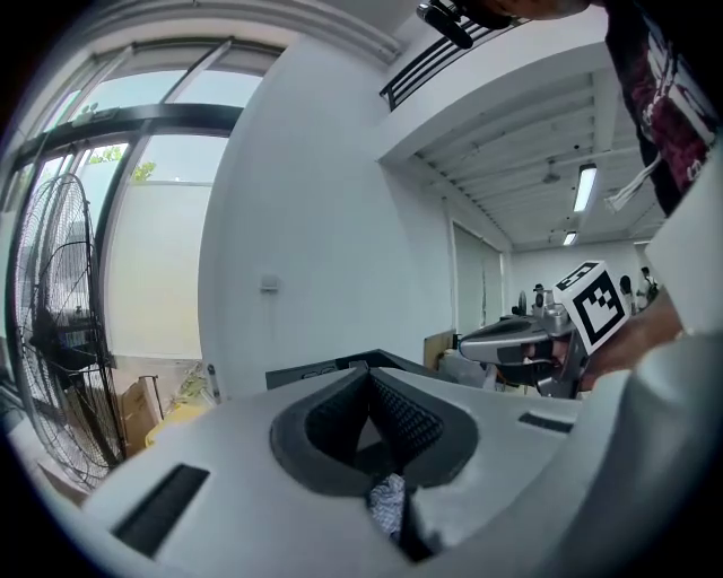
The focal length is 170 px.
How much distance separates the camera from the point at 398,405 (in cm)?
7.3

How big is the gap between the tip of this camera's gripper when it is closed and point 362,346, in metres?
1.16

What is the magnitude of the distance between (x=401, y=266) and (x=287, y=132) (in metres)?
1.37

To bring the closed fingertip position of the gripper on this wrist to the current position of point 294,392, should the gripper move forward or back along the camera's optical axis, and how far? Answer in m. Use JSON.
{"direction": "back", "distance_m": 0.039}

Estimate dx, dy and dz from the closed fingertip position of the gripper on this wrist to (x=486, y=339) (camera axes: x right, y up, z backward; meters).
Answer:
(0.134, -0.011, -0.060)

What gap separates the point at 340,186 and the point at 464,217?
7.900 ft

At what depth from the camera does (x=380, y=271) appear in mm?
1320

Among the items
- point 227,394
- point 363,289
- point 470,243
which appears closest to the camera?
point 227,394

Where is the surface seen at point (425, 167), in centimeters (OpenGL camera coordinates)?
(70.8, 135.2, -168.9)

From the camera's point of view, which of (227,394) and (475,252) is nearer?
(227,394)

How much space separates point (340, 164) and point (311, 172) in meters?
0.27

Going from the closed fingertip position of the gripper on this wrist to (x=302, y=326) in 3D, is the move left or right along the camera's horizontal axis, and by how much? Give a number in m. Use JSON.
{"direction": "left", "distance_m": 0.373}

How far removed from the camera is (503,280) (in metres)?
4.36

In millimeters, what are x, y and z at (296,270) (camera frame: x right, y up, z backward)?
(-393, 83, -958)

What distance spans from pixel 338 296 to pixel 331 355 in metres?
0.39

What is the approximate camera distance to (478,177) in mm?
1775

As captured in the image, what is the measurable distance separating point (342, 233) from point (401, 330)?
938 mm

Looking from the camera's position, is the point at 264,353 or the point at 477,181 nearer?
the point at 264,353

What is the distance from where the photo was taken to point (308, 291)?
99.7cm

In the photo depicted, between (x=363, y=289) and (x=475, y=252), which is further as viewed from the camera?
(x=475, y=252)

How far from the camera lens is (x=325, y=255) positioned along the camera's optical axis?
3.496 ft

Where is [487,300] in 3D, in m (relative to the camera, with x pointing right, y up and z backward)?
(2.814, -0.374, -3.403)

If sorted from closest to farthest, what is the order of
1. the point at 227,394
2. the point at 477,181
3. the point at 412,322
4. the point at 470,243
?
the point at 227,394 < the point at 412,322 < the point at 477,181 < the point at 470,243

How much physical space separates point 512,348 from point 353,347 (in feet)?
3.62

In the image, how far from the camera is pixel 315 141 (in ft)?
3.35

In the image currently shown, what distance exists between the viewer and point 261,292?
0.84 m

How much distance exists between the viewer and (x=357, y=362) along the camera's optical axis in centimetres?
72.6
